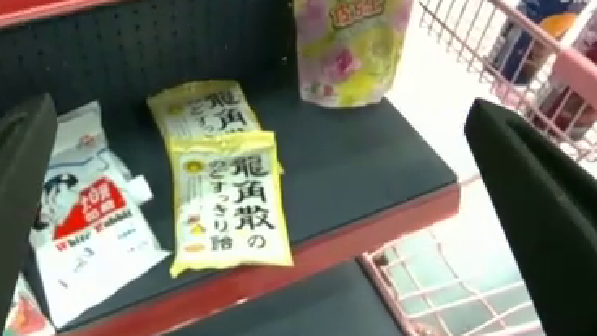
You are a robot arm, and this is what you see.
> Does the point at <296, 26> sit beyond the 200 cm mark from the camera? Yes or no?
No.
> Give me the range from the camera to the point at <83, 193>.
~22.1 in.
